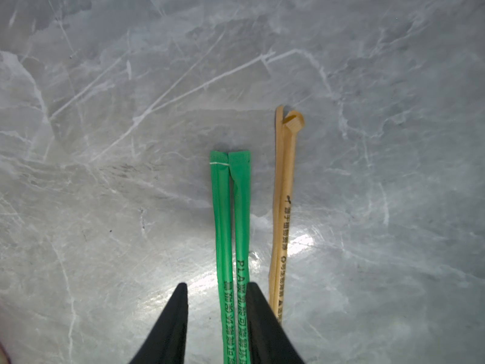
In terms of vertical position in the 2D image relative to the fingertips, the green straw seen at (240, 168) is further up.
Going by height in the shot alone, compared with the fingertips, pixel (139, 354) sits lower.
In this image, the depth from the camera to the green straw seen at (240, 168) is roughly 13.1 centimetres.
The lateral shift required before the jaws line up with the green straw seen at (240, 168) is 1.3 centimetres right.
